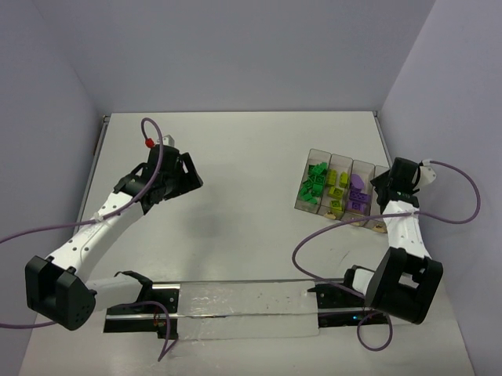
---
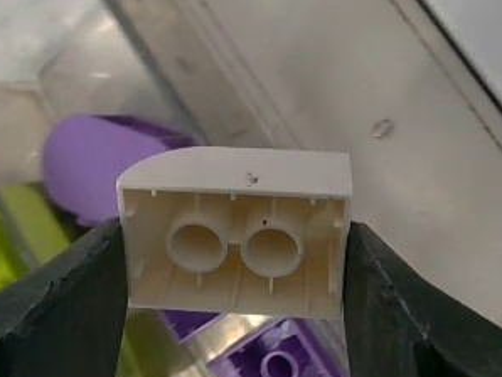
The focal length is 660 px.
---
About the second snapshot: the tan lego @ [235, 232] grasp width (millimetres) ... 46
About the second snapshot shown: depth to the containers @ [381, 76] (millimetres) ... 244
